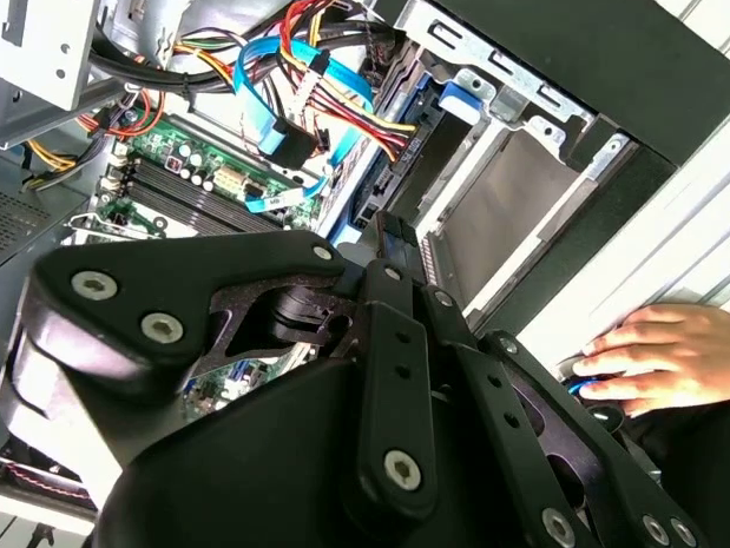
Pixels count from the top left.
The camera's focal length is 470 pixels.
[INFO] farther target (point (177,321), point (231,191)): Point (231,191).
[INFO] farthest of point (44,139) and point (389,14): Point (44,139).
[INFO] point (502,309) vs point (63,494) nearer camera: Point (502,309).
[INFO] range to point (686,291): 41.7cm.
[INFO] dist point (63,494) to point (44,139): 26.1cm.
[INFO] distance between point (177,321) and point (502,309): 17.2cm.
